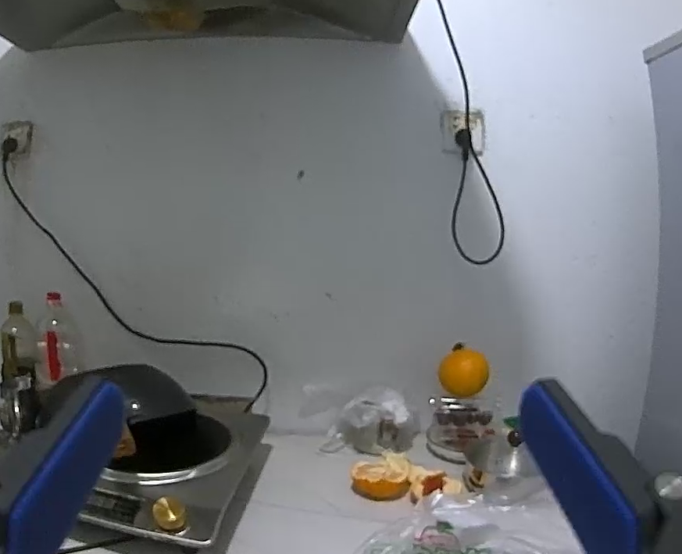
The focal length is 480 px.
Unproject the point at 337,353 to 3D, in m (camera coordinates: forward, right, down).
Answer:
(0.964, -0.006, 0.155)

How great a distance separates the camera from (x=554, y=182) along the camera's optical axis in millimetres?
962

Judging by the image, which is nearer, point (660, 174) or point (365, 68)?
point (660, 174)

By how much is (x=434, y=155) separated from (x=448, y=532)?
2.316ft

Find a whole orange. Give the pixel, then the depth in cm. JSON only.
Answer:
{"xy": [463, 369], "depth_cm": 82.7}

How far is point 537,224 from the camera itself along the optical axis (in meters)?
0.967

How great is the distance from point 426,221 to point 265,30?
1.710ft

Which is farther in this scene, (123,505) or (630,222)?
(630,222)

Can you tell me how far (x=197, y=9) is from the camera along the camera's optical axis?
2.421 ft

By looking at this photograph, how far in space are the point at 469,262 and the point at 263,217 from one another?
16.92 inches

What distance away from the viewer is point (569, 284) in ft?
3.215

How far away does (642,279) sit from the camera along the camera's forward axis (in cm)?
98.9

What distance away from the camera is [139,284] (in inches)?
36.74

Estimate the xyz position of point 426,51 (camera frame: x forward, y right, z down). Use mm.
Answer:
(929, 188, -477)

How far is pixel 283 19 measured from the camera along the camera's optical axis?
88.8cm

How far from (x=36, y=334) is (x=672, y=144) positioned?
1.311 metres

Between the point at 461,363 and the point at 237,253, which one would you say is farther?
the point at 237,253

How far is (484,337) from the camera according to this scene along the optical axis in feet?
3.207
